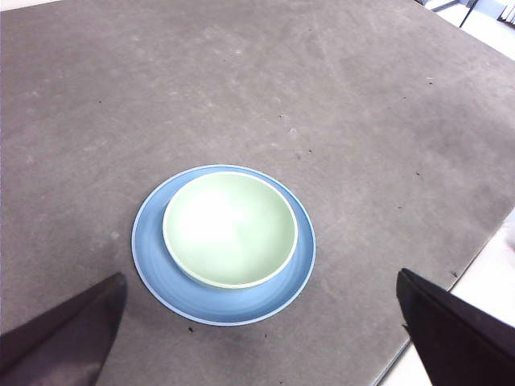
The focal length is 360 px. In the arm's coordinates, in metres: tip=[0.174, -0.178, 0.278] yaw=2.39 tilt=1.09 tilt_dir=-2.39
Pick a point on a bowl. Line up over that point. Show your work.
Bowl: pixel (230, 229)
Where the gripper would land: below the image
Gap right in the image ≈ -0.008 m
Gap up in the image ≈ 0.196 m
Image right, in the arm's axes = (cos(yaw), sin(yaw)) = (cos(2.39), sin(2.39)) = (-0.731, 0.683)
Image up, in the arm's axes = (-sin(yaw), cos(yaw)) = (-0.683, -0.731)
Move = gap right × image right + gap up × image up = -0.008 × (-0.731, 0.683) + 0.196 × (-0.683, -0.731) = (-0.128, -0.149) m
Goal = tip + move = (0.174, -0.178) + (-0.128, -0.149) = (0.046, -0.327) m
Distance to move = √((-0.128)² + (-0.149)²) = 0.196 m
Lined up to begin with (within 0.02 m)? 0.196 ≥ 0.02, so no
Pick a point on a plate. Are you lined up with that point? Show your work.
Plate: pixel (299, 260)
Where the gripper would land: below the image
Gap right in the image ≈ 0.073 m
Gap up in the image ≈ 0.157 m
Image right, in the arm's axes = (cos(yaw), sin(yaw)) = (cos(2.39), sin(2.39)) = (-0.731, 0.683)
Image up, in the arm's axes = (-sin(yaw), cos(yaw)) = (-0.683, -0.731)
Move = gap right × image right + gap up × image up = 0.073 × (-0.731, 0.683) + 0.157 × (-0.683, -0.731) = (-0.161, -0.065) m
Goal = tip + move = (0.174, -0.178) + (-0.161, -0.065) = (0.013, -0.243) m
Distance to move = √((-0.161)² + (-0.065)²) = 0.174 m
Lined up (within 0.02 m)? 0.174 ≥ 0.02, so no
